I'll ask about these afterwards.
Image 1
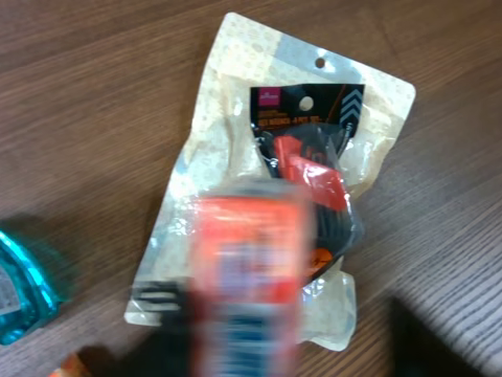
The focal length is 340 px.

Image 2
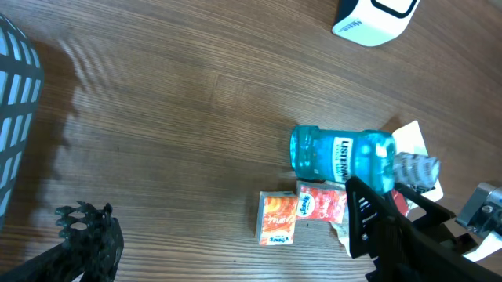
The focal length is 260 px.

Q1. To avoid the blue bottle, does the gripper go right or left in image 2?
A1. Left

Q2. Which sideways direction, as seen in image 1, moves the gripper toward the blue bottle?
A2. Left

